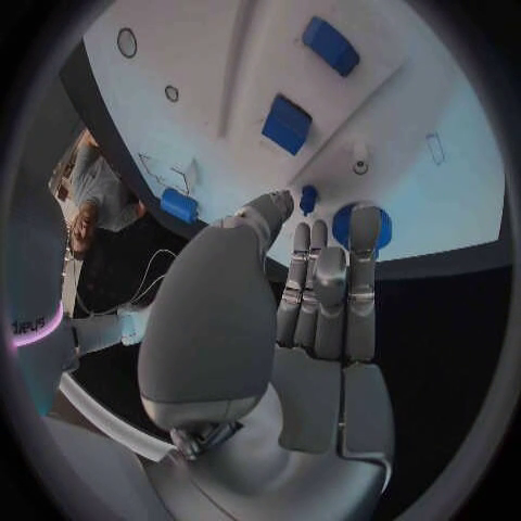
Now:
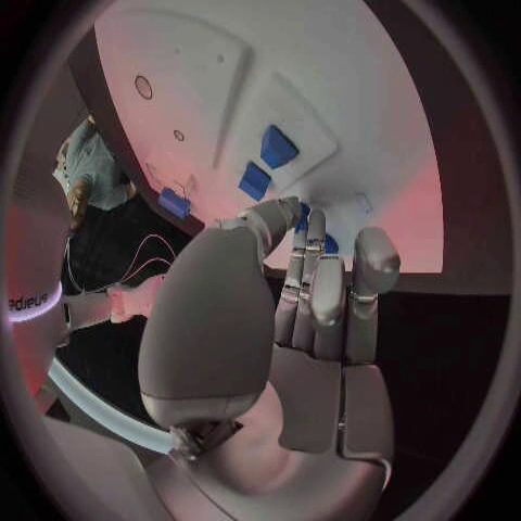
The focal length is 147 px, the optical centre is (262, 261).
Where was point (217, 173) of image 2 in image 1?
[226, 142]
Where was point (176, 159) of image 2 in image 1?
[172, 137]
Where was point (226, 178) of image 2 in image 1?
[238, 147]
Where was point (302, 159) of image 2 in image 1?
[359, 77]
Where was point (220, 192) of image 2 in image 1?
[232, 175]
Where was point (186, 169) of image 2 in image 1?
[186, 151]
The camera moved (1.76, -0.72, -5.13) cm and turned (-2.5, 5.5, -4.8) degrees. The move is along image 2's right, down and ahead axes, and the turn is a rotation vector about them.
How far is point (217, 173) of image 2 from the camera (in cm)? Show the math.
Same point in image 1: (226, 142)
Lens distortion: too large to triangulate
Estimated depth ≈ 15.2 cm
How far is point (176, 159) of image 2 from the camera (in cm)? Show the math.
Same point in image 1: (172, 137)
Lens distortion: too large to triangulate
Estimated depth ≈ 14.6 cm
